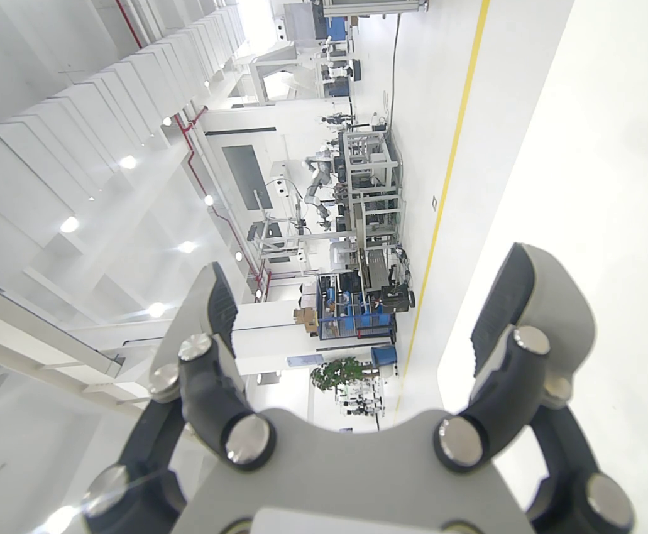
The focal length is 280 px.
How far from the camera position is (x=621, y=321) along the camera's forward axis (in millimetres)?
212

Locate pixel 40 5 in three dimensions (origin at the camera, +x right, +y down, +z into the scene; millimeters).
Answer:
(-3209, -3004, 3342)

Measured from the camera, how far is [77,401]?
5321 mm

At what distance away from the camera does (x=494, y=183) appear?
156.8 centimetres

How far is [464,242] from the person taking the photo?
6.934ft

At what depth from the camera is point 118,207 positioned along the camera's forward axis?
481.4cm

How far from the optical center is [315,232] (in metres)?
5.10

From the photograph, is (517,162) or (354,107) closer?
(517,162)

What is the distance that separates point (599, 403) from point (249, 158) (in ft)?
24.16

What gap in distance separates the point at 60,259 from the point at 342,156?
13.775 ft

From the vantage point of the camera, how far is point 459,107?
1871 mm

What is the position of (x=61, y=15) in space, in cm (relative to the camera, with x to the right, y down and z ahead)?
(-316.1, -308.2, 355.3)

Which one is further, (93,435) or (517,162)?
(93,435)

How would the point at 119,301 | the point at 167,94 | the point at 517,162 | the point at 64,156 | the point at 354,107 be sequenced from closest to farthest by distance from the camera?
the point at 517,162 → the point at 64,156 → the point at 167,94 → the point at 119,301 → the point at 354,107

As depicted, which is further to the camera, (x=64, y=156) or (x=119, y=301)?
(x=119, y=301)

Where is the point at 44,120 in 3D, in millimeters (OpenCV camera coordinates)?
(-3019, -1633, 3347)

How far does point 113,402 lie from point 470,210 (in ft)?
22.53

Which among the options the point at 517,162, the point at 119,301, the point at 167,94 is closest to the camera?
the point at 517,162

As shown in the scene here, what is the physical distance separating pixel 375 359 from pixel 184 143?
232.39 inches

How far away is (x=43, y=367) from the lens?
495.4cm

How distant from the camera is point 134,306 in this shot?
565.5 cm

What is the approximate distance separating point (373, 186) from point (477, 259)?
8.124ft

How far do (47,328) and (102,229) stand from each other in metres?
1.47
